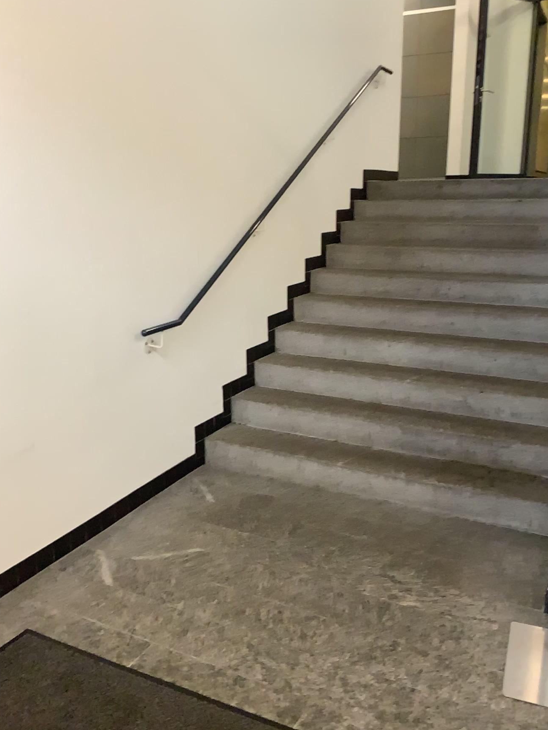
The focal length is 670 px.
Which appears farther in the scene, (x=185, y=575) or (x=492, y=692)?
(x=185, y=575)

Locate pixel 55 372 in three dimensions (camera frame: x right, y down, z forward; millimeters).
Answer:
(-895, 31, 2762)

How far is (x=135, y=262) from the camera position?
3.14 meters

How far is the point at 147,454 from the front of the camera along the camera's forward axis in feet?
11.3

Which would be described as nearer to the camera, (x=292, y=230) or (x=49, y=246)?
(x=49, y=246)

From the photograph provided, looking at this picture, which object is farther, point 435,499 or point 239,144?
point 239,144

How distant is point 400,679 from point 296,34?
395cm

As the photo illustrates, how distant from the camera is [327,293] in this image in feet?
15.5

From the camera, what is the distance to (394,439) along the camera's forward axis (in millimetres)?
3636

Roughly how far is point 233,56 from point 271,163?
742mm

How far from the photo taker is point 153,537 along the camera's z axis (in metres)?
3.06

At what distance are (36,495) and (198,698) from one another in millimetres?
1108

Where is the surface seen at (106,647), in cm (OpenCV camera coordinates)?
(-57, 97, 231)

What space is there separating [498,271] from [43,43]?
3.23 meters

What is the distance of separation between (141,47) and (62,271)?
1.11 meters

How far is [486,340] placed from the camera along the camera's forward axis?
4.07m

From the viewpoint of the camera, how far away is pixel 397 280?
467 centimetres

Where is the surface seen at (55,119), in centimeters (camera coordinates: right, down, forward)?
(-85, -95, 261)

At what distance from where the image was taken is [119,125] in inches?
115

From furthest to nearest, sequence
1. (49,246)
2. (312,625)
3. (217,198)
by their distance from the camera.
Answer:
(217,198), (49,246), (312,625)

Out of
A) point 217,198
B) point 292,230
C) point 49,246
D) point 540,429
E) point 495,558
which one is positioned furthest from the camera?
point 292,230

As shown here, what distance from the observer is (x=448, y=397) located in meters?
3.76

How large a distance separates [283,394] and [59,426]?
1592 millimetres
